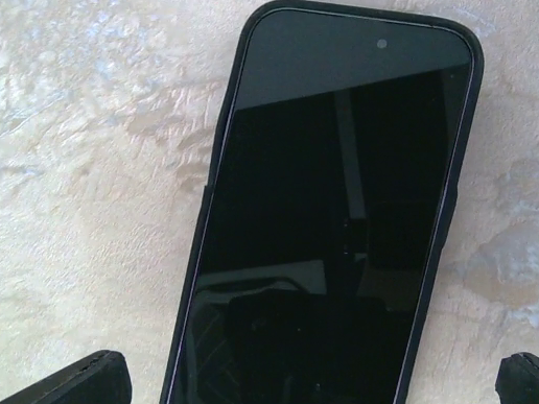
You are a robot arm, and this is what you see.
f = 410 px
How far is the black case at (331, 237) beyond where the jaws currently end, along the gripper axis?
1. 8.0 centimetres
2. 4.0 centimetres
2
